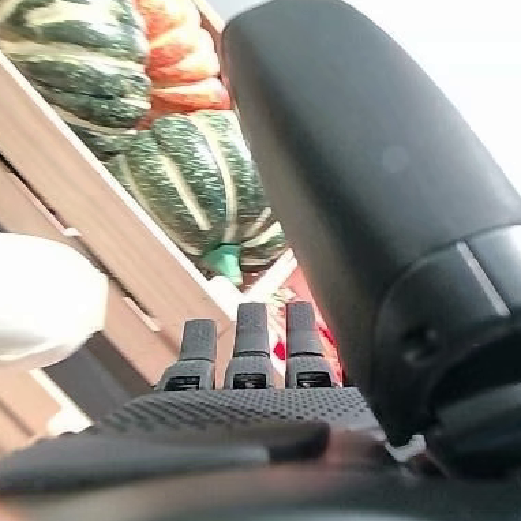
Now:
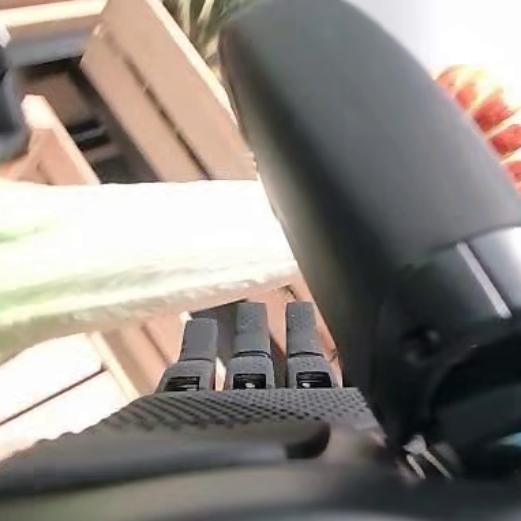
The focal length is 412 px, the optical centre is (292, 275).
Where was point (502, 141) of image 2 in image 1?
hidden
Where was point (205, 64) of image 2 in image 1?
out of view
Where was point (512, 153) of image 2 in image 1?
hidden
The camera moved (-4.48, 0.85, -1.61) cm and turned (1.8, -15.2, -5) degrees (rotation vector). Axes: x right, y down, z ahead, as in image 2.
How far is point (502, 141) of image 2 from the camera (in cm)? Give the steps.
Same point in image 1: hidden, so can't triangulate
Depth ≈ 42.8 cm
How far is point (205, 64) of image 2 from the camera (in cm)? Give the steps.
Same point in image 1: out of view, so can't triangulate
Depth ≈ 39.3 cm
